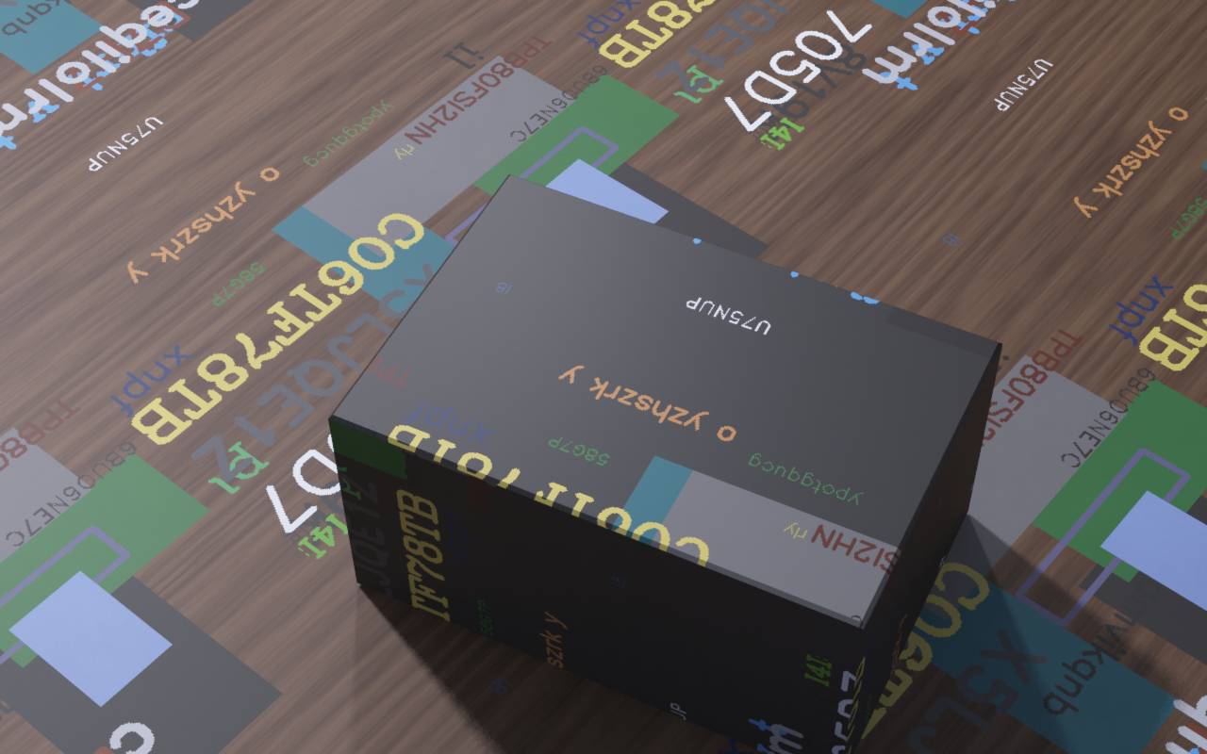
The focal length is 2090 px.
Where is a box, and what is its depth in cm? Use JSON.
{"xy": [665, 467], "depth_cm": 41.1}
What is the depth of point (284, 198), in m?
0.55
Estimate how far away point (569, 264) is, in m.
0.45
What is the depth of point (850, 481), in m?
0.41
